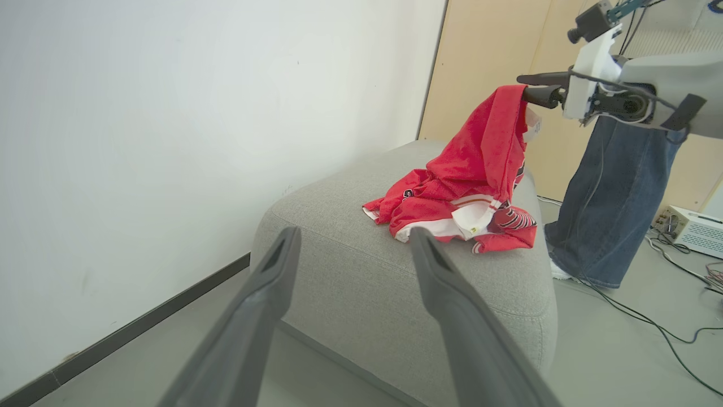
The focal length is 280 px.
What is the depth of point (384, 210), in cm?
47.4
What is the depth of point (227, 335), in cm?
6.2
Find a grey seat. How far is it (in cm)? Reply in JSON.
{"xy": [357, 315], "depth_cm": 44.1}
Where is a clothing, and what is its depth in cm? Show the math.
Position in the image: (593, 239)
Endpoints: (572, 177), (653, 217)
Size in the image = √((653 − 572)² + (217 − 177)²) = 90 px
Actual size ≈ 25.6 cm
Distance = focal length × actual size / size in the image = 280 × 25.6 / 90 = 79.6 cm
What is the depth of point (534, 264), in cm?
43.6
